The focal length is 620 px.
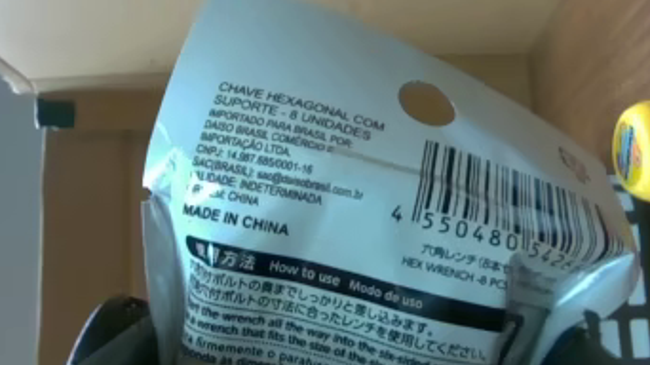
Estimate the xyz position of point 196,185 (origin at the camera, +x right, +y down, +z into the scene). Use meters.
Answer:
(-0.017, 0.000, 0.083)

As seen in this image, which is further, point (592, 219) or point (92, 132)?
point (92, 132)

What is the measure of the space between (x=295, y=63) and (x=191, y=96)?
16mm

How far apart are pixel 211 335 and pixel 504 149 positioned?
0.049 m

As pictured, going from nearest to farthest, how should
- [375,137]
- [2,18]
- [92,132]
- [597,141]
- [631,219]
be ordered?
1. [375,137]
2. [631,219]
3. [597,141]
4. [2,18]
5. [92,132]

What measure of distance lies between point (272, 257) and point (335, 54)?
0.032m

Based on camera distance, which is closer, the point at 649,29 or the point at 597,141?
the point at 649,29

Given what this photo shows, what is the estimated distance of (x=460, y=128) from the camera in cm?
9.0

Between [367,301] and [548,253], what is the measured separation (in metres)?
0.025

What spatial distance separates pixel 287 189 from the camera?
82 mm

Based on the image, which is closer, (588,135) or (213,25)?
(213,25)

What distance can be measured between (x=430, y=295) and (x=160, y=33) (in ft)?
2.620

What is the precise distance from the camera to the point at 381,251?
0.081 meters

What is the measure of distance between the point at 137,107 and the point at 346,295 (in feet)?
3.113

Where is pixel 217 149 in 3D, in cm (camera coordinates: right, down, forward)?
(-1.4, -0.5, 8.3)

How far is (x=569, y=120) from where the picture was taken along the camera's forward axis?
2.388 feet

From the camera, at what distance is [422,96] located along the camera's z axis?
0.094 meters

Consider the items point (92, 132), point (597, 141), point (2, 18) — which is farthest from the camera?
point (92, 132)

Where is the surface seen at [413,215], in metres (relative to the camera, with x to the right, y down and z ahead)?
(0.012, 0.004, 0.081)

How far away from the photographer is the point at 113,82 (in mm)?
971

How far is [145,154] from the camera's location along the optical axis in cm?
97.5

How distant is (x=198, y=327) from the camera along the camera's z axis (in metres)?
0.087

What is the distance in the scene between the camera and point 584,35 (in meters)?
0.657
